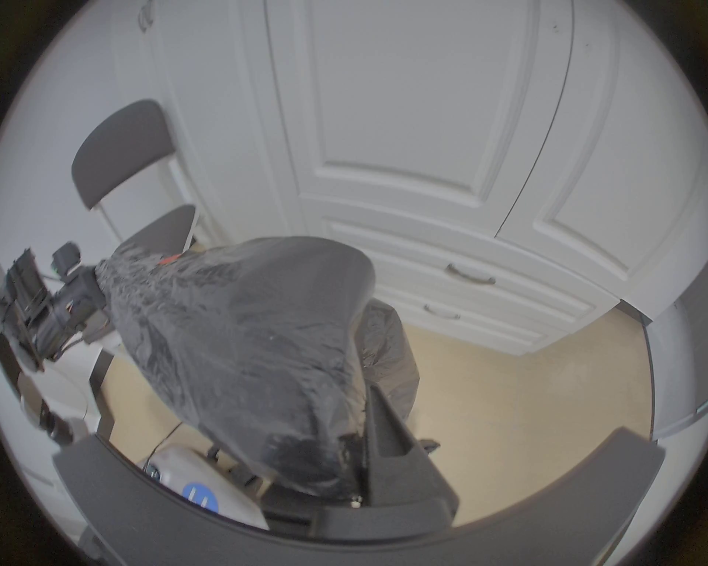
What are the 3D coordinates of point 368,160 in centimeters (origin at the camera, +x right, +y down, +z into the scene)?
(2.5, -19.7, 27.5)

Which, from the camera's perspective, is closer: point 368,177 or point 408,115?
point 408,115

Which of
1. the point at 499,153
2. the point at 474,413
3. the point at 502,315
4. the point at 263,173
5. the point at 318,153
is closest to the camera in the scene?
the point at 499,153

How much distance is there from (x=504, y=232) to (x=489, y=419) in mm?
606

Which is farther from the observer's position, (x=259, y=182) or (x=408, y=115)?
(x=259, y=182)

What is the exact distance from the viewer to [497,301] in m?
0.393

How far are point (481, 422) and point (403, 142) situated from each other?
77.8 centimetres

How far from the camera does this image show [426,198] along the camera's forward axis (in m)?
0.289

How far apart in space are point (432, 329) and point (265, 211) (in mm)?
637

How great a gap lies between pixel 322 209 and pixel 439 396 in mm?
643

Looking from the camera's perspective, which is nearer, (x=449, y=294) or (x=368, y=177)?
(x=368, y=177)

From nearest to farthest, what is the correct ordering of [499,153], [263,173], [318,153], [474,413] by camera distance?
[499,153]
[318,153]
[263,173]
[474,413]

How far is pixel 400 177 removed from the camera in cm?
27.9

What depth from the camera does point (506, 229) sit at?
10.33 inches

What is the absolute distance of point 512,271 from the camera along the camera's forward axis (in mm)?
314

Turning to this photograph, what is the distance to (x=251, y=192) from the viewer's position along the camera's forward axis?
1.393 feet

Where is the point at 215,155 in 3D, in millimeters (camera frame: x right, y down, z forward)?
(-345, -321, 355)

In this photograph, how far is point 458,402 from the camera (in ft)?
1.680

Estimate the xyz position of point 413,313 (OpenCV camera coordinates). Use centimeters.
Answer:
(19.0, 9.4, 58.6)

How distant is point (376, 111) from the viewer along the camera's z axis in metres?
0.208

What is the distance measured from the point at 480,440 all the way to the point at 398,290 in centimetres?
56.5

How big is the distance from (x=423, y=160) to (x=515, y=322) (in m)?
0.480

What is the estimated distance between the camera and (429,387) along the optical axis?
1.806ft
